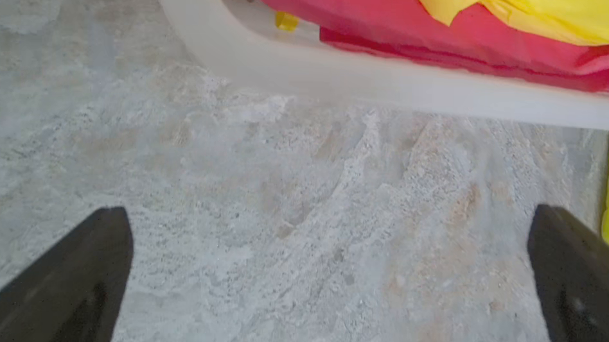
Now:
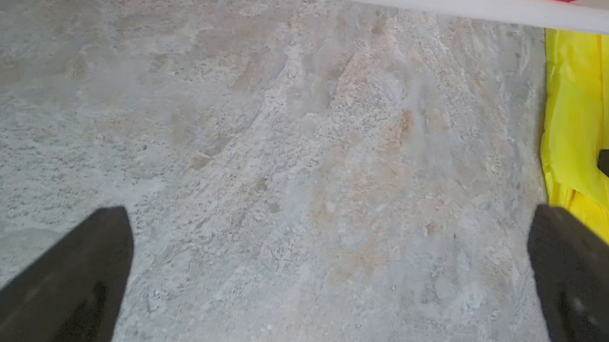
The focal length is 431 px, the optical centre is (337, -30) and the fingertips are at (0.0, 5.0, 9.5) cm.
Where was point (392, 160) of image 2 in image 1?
[459, 234]
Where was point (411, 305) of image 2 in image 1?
out of view
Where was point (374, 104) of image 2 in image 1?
[444, 175]
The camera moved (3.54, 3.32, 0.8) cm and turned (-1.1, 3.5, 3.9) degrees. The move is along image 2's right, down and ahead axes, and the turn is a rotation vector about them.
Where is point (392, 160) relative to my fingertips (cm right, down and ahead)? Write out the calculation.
Match in image 1: (459, 234)
Lens distortion: small
Corrected for the turn = (459, 234) rotated by (1.1, -3.5, -3.9) degrees = (447, 211)
Disparity in x = 447 - 392 = 55 px
Pixels from centre = 447 - 337 = 110 px
Depth = (focal length · move right - pixels from centre · move ahead) / disparity = (431 · 3.54 - 110 · 0.8) / 55 = (1525.74 - 88) / 55 = 1437.74 / 55 = 26.1 cm
Right of the camera ≈ 3.4 cm
Down from the camera ≈ 10.8 cm
From the fingertips = (right, down, depth) - fingertips = (3.4, 10.8, 26.1) - (0.0, 5.0, 9.5) = (3.4, 5.8, 16.6) cm
Between the fingers? no
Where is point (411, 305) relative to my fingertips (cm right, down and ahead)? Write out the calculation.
Match in image 1: out of view, so can't triangulate
Depth ≈ 25.0 cm
Right of the camera ≈ 4.3 cm
Down from the camera ≈ 18.2 cm
From the fingertips = (right, down, depth) - fingertips = (4.3, 18.2, 25.0) - (0.0, 5.0, 9.5) = (4.3, 13.2, 15.5) cm
Between the fingers? no
